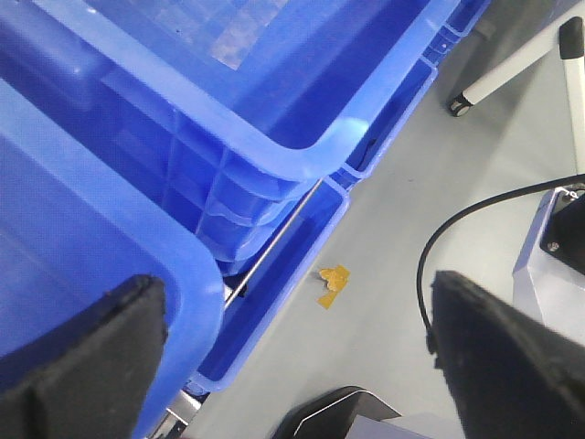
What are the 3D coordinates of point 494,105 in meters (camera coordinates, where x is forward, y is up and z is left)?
(1.548, 0.321, -0.688)

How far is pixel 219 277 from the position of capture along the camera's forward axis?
0.16 metres

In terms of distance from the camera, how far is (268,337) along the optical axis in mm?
1028

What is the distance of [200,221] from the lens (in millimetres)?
268

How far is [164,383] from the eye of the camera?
0.491 ft

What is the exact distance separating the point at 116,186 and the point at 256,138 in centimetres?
5.9

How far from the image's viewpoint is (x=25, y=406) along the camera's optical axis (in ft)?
0.20

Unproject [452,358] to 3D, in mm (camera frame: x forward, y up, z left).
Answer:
(100, -35, -35)

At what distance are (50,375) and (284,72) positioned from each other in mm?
393

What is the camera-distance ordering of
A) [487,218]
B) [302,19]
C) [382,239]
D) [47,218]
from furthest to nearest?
[487,218] → [382,239] → [302,19] → [47,218]

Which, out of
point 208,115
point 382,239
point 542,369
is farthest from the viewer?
point 382,239

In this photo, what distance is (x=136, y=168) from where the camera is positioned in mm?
264

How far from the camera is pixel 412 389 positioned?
1060mm

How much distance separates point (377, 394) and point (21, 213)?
96.7cm

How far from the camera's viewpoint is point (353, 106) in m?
0.21

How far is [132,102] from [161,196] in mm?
77

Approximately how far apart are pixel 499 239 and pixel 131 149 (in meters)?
1.29

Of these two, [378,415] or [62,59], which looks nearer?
[62,59]

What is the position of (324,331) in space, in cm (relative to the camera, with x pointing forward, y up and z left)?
(106.9, -31.5, -7.5)

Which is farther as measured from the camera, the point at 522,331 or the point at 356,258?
the point at 356,258

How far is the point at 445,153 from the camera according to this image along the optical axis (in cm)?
140.3

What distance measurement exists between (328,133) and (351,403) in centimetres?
88.8

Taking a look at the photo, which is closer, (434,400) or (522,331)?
(522,331)
